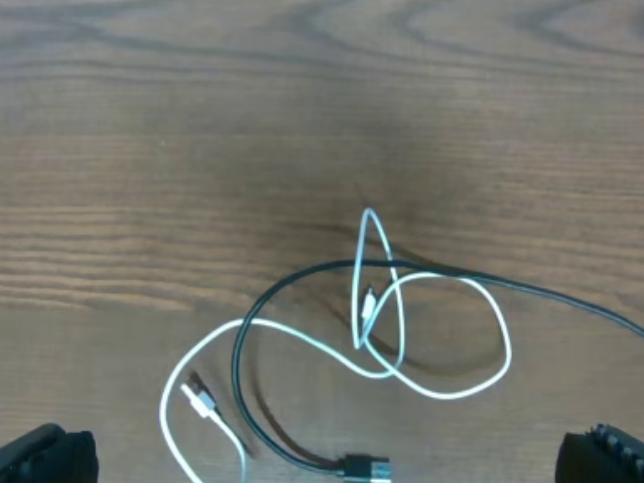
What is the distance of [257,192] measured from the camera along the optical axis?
1.370 feet

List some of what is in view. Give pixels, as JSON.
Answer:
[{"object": "black cord", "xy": [285, 280]}]

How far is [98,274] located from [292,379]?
0.537 feet

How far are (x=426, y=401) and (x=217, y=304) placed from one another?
0.525 feet

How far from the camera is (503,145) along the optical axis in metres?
0.42

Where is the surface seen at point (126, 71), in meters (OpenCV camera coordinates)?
(-0.164, -0.142, 0.464)

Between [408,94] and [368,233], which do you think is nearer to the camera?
[368,233]

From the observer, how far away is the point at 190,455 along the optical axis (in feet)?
1.16

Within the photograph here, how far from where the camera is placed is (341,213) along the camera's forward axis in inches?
16.06

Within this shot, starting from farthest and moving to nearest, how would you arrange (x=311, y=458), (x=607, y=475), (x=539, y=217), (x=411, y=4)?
(x=411, y=4)
(x=539, y=217)
(x=311, y=458)
(x=607, y=475)

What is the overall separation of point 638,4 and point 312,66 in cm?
28.2

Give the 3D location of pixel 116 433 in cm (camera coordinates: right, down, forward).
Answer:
(-13.8, 12.9, 36.0)

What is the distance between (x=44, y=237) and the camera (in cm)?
41.3

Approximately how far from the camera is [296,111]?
442 mm

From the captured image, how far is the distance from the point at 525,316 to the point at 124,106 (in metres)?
0.35

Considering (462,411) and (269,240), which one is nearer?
(462,411)

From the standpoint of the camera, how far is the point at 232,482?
34.6cm

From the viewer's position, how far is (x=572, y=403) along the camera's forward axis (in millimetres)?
353
